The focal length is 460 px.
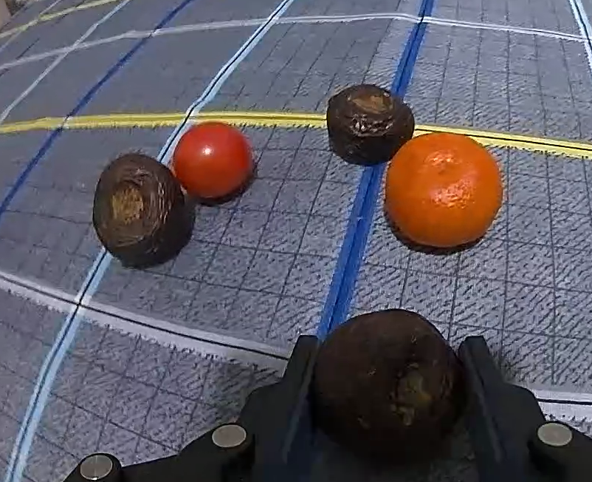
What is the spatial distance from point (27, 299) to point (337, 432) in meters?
0.16

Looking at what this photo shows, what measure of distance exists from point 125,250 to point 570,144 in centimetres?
18.7

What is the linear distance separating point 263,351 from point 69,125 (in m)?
0.22

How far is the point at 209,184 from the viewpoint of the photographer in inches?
7.03

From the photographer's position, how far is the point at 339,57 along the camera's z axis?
0.782 feet

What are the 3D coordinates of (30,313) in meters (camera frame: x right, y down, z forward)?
(-0.120, 0.031, 0.176)

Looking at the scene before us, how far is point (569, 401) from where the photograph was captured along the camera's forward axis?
107 mm

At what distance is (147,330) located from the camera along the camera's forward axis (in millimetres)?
157

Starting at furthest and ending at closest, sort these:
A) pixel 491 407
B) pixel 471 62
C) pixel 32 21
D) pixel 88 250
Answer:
pixel 32 21 → pixel 471 62 → pixel 88 250 → pixel 491 407

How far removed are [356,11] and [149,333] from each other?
0.776 feet

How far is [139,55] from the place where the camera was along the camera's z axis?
304 millimetres

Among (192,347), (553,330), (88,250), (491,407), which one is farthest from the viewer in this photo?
(88,250)

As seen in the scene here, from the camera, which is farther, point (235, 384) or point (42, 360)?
point (42, 360)

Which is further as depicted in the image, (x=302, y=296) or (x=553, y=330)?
(x=302, y=296)

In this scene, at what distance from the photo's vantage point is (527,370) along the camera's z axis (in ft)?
0.38

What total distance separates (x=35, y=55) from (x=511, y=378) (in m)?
0.49

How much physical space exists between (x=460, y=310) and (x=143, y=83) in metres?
0.24

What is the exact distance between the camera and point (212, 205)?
187 mm

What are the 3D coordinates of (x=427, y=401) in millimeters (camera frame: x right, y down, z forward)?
(29, 37, 96)

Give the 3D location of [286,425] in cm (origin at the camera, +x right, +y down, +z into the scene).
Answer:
(-0.3, 3.6, 8.5)

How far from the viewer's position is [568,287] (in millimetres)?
128

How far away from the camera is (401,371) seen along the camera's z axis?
0.319ft

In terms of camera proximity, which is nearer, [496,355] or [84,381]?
[496,355]
